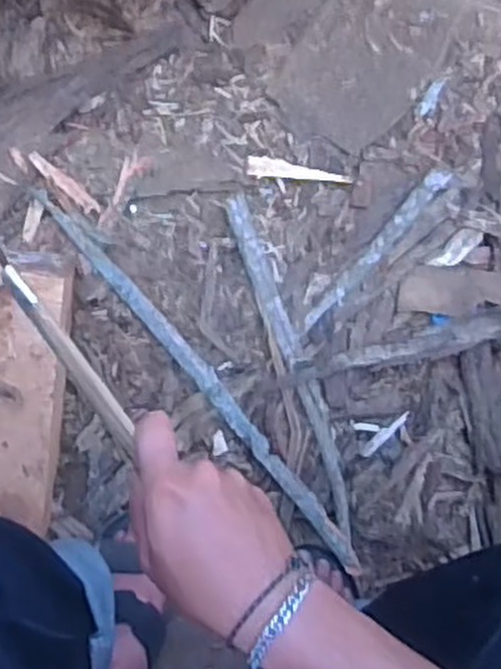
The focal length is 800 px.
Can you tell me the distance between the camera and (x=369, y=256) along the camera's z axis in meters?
0.945

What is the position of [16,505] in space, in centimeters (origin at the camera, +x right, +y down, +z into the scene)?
(-22.1, 16.1, 73.6)

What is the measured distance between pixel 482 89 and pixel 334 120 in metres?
0.173

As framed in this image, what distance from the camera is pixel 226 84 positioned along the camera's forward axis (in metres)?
0.946

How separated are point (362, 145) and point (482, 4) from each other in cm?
21.0

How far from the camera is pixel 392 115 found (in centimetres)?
95.5

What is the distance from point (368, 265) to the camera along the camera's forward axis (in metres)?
0.948

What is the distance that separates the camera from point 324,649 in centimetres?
40.7

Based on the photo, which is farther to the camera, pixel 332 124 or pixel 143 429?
pixel 332 124

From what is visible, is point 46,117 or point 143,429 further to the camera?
point 46,117

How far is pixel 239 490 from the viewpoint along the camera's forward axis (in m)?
0.450

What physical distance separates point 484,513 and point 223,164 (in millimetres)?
509

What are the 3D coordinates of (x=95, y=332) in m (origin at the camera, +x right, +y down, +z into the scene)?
(-0.182, -0.003, 0.933)

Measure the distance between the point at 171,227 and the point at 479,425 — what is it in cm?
42.4

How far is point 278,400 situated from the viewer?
3.086ft

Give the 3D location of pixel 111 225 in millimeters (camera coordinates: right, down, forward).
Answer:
(-159, -124, 915)

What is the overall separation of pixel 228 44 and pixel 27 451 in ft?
1.730

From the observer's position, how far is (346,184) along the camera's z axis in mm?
950

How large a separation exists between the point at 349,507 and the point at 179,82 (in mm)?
534

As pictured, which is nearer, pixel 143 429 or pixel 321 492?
pixel 143 429

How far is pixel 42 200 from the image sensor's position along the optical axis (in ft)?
2.919
